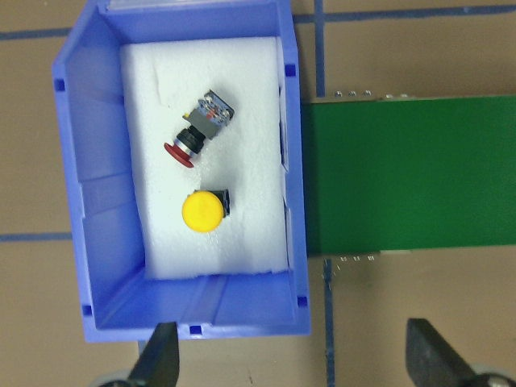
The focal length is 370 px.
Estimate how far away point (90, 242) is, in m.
0.332
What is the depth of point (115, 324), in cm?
33.7
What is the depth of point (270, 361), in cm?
47.8
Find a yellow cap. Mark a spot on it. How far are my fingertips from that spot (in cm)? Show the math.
Where the fingertips would meet: pixel (289, 329), depth ≈ 16.0 cm
Yellow cap: pixel (203, 210), depth ≈ 34.6 cm
Ahead = object depth − fingertip depth = 34.6 − 16.0 = 18.6 cm
Right of the fingertips ≈ -6.5 cm
Down from the fingertips ≈ -4.4 cm
Distance = √(ahead² + right² + down²) = √(18.6² + (-6.5)² + (-4.4)²) = 20.2 cm
